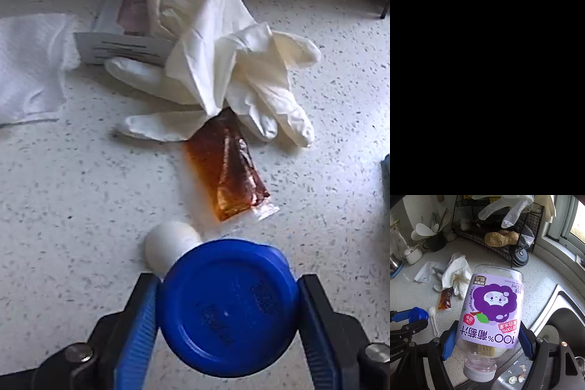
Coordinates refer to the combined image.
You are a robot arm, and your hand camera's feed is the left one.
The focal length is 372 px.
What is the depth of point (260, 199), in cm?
20.6
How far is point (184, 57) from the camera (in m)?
0.199
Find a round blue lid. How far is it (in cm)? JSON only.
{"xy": [227, 306], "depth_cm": 10.3}
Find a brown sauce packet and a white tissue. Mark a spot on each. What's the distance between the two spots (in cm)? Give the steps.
Brown sauce packet: pixel (229, 173), depth ~ 20.9 cm
White tissue: pixel (14, 74), depth ~ 21.5 cm
Gap in the image plane ~ 16.0 cm
Depth gap = 21.5 - 20.9 = 0.6 cm
Distance = sqrt(gap in the image plane**2 + depth gap**2) = sqrt(16.0**2 + 0.6**2) = 16.0 cm
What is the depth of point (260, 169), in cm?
21.5
